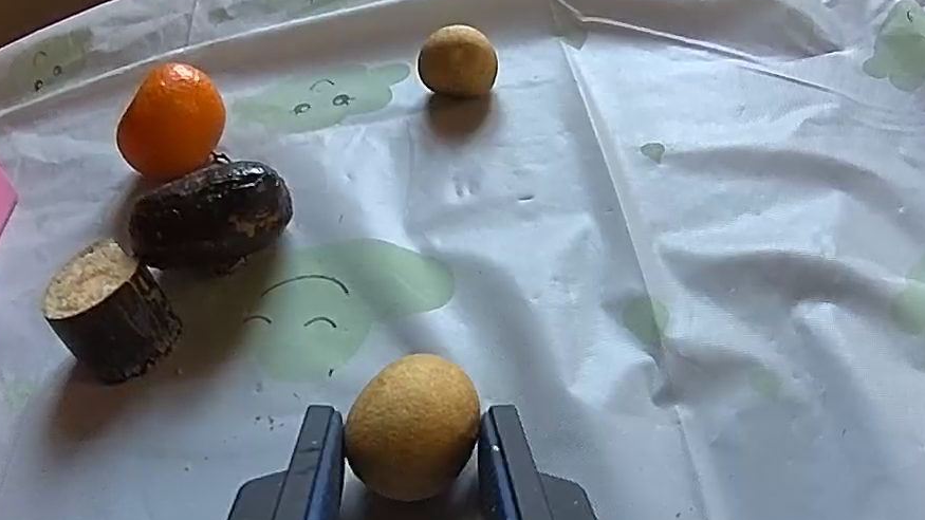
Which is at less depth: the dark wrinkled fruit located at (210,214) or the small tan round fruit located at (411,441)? the small tan round fruit
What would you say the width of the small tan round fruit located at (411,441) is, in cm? about 2.4cm
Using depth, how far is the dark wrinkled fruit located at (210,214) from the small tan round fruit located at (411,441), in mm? about 79mm
